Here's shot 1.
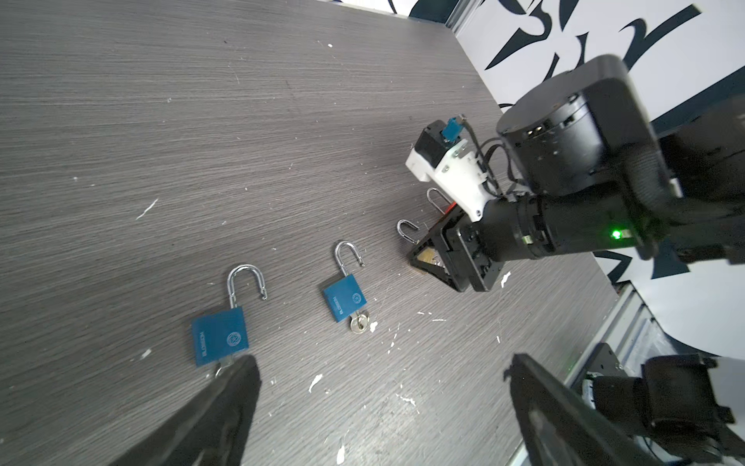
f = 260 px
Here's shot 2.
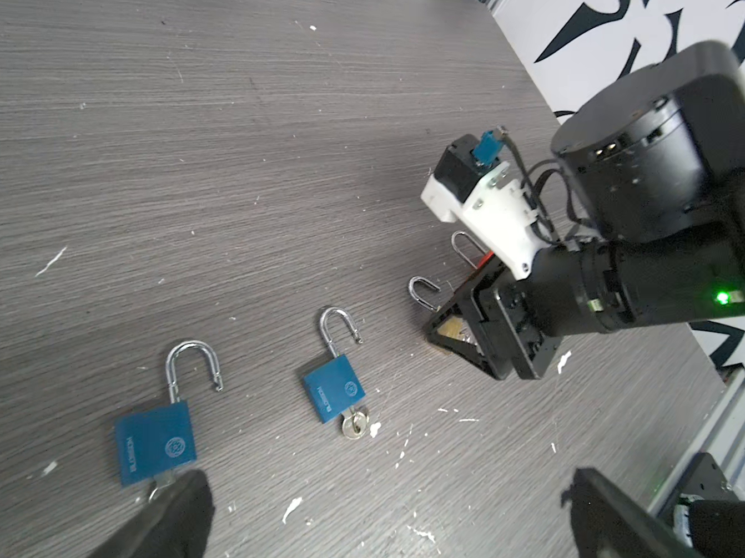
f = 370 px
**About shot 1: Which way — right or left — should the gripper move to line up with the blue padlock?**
left

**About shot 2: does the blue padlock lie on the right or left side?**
left

